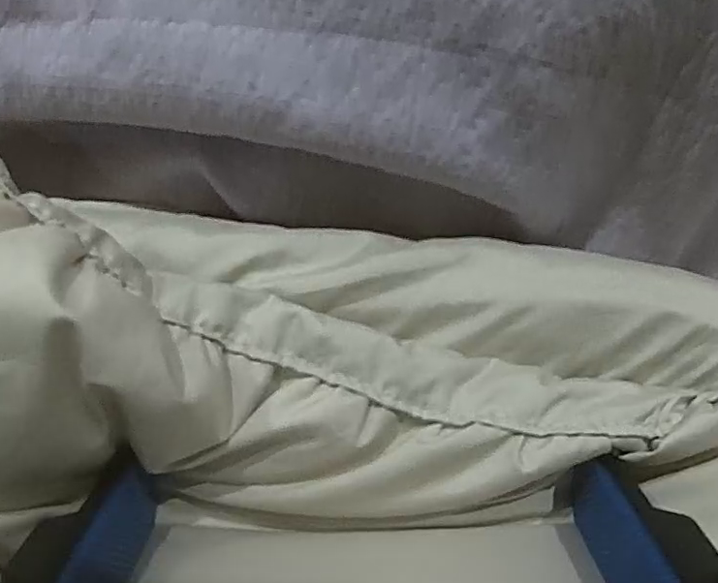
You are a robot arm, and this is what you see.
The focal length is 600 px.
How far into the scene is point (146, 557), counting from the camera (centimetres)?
I'd estimate 9.7 centimeters.
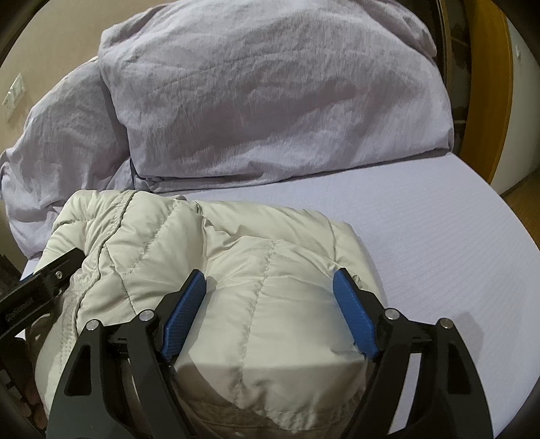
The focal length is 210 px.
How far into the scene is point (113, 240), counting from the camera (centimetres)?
I'd estimate 11.0 centimeters.
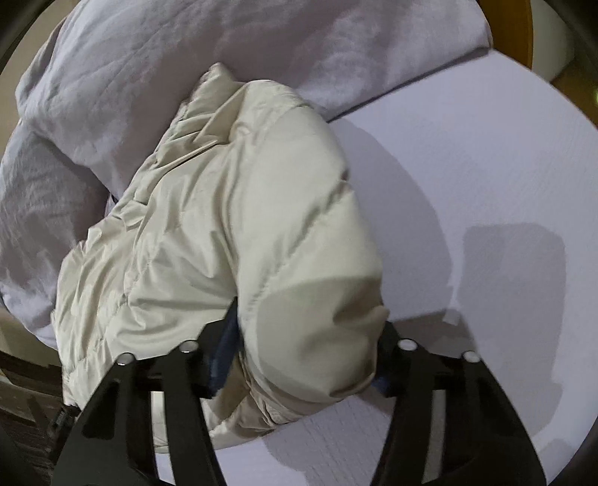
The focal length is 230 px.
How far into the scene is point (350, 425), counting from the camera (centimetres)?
I'd estimate 8.5 centimeters.
